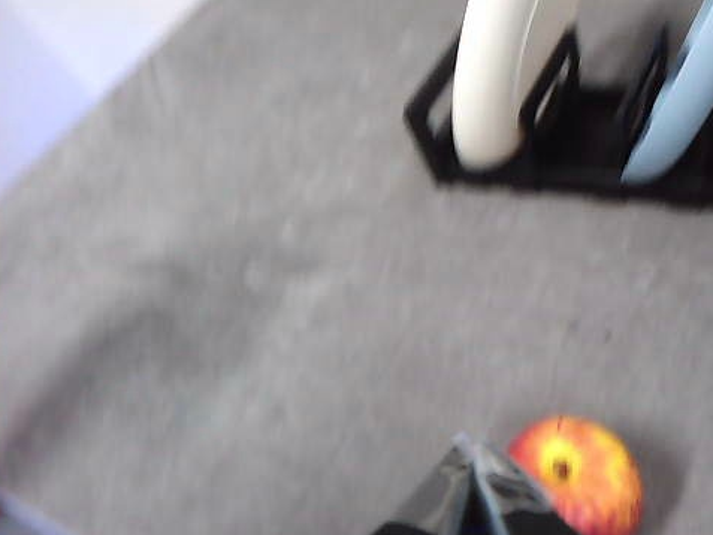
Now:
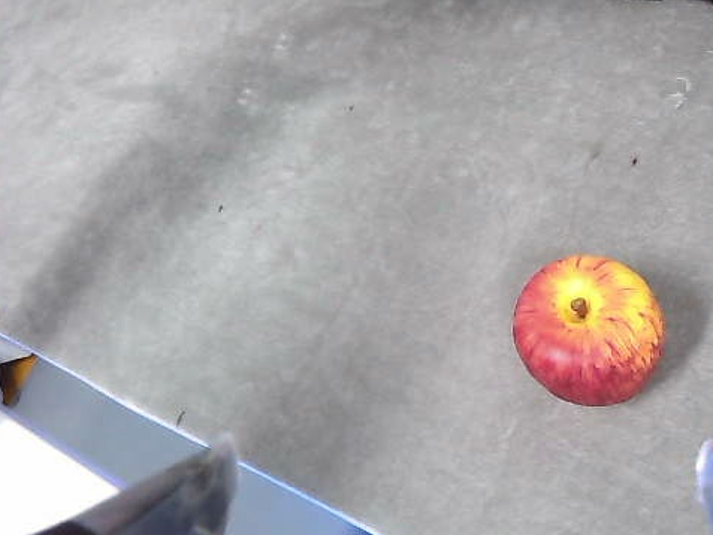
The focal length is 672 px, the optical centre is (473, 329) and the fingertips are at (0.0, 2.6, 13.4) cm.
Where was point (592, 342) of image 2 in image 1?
[574, 501]
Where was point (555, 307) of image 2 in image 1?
[538, 467]
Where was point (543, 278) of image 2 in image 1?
[526, 440]
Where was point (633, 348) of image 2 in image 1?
[613, 508]
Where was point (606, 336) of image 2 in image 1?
[587, 496]
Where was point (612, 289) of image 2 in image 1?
[592, 452]
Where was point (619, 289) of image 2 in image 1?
[599, 452]
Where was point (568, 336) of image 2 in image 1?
[552, 495]
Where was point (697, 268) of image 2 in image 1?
[670, 433]
